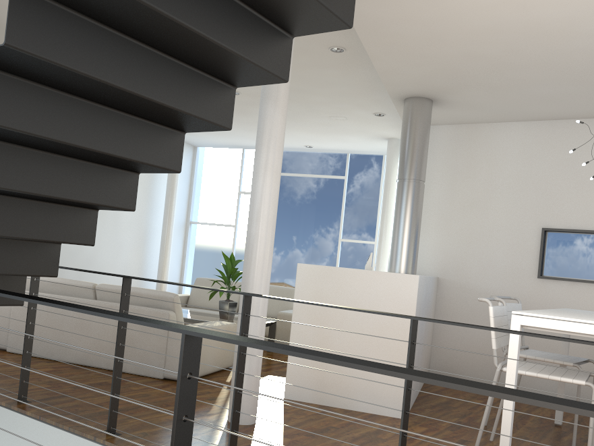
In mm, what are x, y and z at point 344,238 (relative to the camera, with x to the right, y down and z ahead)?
(656, 214, 8190)

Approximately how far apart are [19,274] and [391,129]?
4.73 meters

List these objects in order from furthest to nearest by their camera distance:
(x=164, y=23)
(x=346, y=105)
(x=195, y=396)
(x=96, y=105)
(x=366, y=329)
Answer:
(x=346, y=105) → (x=366, y=329) → (x=96, y=105) → (x=164, y=23) → (x=195, y=396)

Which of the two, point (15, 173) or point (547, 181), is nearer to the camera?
point (15, 173)

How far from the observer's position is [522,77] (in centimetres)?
396

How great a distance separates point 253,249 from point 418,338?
4.57 feet

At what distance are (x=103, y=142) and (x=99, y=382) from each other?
1989mm

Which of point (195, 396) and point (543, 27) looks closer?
point (195, 396)

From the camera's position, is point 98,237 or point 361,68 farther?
point 98,237

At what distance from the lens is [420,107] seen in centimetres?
462

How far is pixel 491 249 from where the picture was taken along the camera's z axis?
503cm

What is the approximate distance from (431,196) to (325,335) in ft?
7.35

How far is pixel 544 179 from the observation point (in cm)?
487

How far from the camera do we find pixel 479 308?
503cm

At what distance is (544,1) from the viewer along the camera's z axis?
2.90 metres

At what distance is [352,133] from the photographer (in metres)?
7.00

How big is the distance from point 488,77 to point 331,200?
437 cm

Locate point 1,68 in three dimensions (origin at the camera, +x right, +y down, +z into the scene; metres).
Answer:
(-0.87, -0.45, 1.78)

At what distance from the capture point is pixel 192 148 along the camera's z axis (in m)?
8.87

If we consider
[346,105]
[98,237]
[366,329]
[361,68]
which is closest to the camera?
[366,329]

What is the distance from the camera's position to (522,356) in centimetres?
341

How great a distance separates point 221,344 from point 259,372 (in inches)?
50.1

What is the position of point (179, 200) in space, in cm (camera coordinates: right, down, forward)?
(-169, -32, 861)
